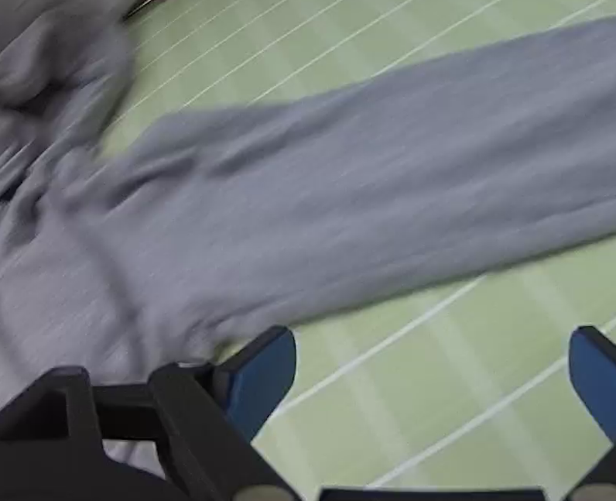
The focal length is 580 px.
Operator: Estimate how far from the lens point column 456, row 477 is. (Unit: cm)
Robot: 17.3 cm
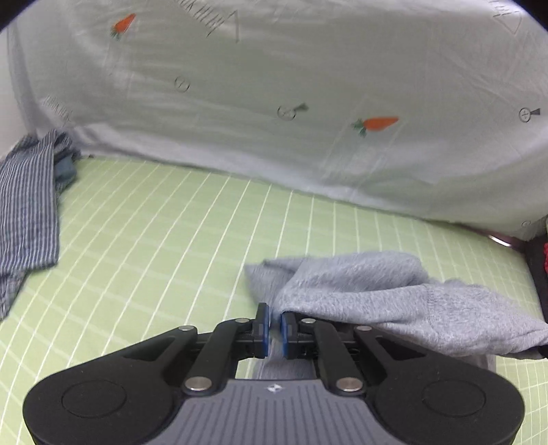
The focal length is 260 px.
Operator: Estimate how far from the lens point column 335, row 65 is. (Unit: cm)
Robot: 26.8 cm
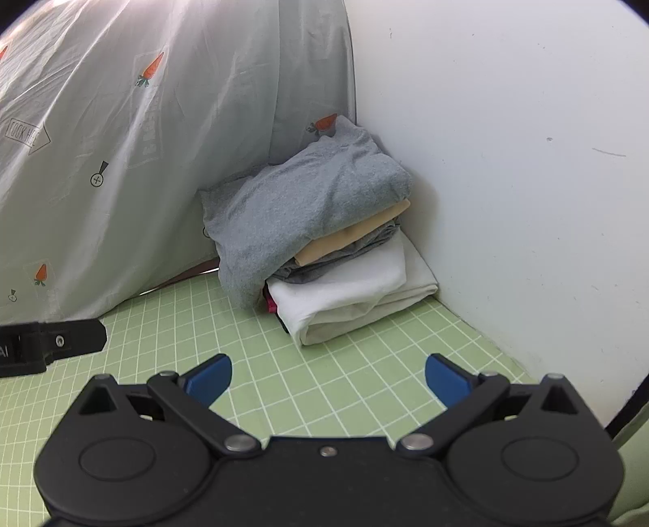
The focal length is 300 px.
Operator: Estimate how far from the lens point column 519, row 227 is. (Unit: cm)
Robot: 30.1 cm
